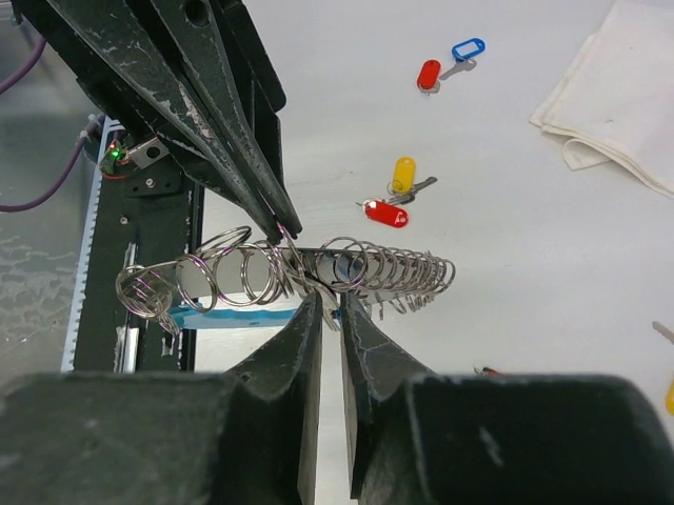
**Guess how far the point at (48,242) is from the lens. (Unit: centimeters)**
47.5 centimeters

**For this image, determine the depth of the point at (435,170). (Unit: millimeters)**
469 millimeters

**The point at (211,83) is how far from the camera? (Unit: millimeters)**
140 millimeters

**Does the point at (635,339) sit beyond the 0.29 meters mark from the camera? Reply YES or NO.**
YES

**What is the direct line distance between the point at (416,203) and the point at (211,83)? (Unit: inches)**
13.4 inches

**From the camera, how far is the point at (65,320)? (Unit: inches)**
17.2 inches

